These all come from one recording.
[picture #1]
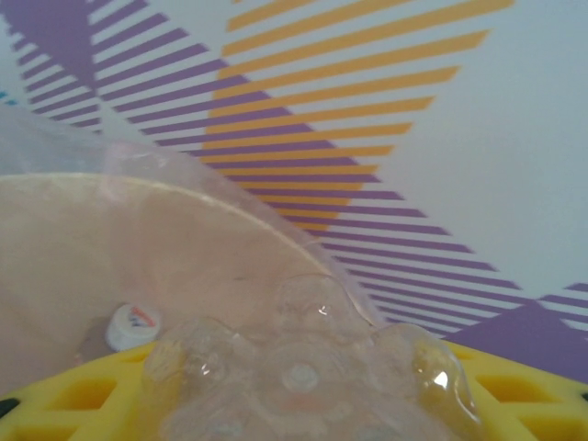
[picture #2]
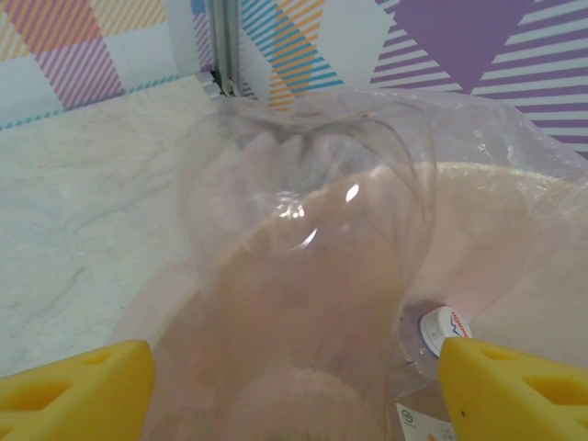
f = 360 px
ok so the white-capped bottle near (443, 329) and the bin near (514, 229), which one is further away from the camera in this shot white-capped bottle
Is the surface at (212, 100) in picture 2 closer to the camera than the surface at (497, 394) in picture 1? no
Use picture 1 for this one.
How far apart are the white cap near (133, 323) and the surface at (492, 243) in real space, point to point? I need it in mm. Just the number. 220
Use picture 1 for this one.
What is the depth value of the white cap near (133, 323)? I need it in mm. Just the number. 243
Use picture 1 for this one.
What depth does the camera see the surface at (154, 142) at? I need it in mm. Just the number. 239
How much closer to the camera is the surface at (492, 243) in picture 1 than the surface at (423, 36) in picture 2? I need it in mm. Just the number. 109
